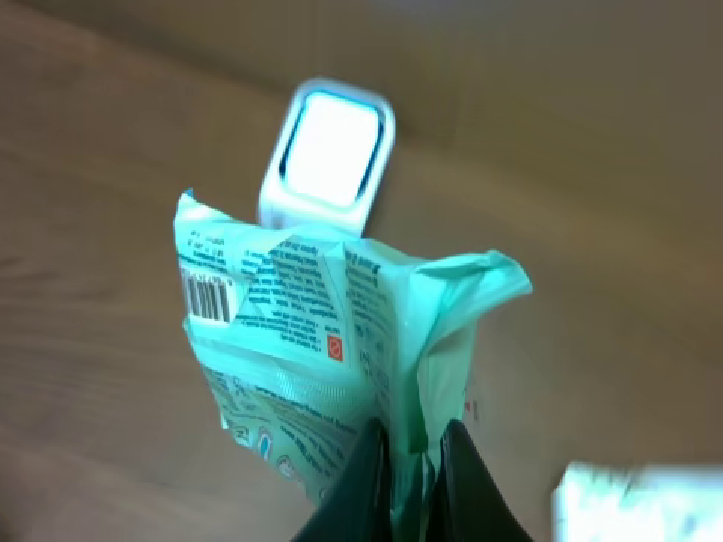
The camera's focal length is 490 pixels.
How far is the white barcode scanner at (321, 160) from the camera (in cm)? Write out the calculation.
Physical span ≈ 9.0 cm
Edge pixels: (275, 145), (379, 181)
Apparent span = √((379 − 275)² + (181 − 145)²) = 110 px
Distance from the camera = focal length × physical span ÷ apparent span = 490 × 9.0 ÷ 110 = 40.1 cm
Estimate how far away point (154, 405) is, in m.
0.369
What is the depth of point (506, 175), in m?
0.512
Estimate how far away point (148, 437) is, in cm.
35.8
